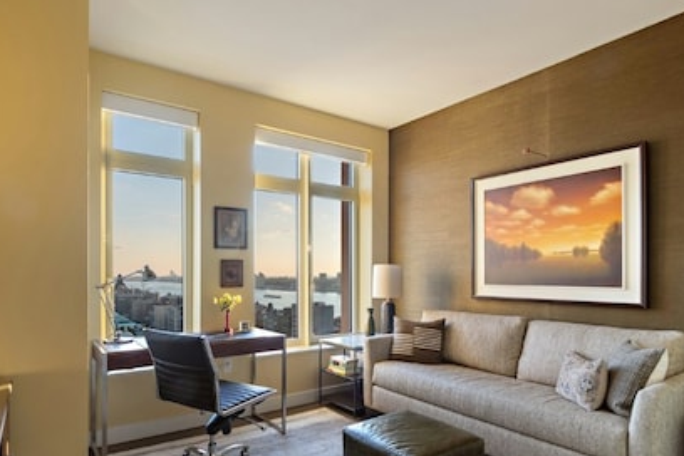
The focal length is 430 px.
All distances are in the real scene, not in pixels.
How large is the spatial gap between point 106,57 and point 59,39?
0.97 m

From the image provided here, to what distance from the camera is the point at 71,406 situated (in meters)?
2.10

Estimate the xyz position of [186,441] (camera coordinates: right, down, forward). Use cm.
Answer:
(-114, 157, 294)

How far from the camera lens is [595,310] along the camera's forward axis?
3.15 m

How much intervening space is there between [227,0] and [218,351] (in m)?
2.21

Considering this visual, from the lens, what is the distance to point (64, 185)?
7.23ft

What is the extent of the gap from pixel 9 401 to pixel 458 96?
3.98 meters

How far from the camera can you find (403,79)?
12.4 ft

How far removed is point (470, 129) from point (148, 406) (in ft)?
11.8

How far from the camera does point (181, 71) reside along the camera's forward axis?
3486 millimetres

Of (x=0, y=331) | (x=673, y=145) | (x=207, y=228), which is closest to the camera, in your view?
(x=0, y=331)

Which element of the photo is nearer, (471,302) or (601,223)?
(601,223)

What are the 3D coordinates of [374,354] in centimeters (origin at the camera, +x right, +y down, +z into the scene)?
(27, 109, 359)

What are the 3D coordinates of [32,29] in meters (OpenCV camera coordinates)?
(-1.56, -0.98, 2.21)

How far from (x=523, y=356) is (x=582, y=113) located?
1.82m

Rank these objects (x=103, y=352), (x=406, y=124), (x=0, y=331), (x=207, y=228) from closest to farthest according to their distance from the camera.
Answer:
1. (x=0, y=331)
2. (x=103, y=352)
3. (x=207, y=228)
4. (x=406, y=124)

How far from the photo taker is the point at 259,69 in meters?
3.52

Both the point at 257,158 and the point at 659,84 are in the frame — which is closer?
the point at 659,84

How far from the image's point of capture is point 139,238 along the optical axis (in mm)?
3322

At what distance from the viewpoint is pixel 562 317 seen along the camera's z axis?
332 cm

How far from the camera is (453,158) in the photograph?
425 centimetres

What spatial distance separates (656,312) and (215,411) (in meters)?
2.85
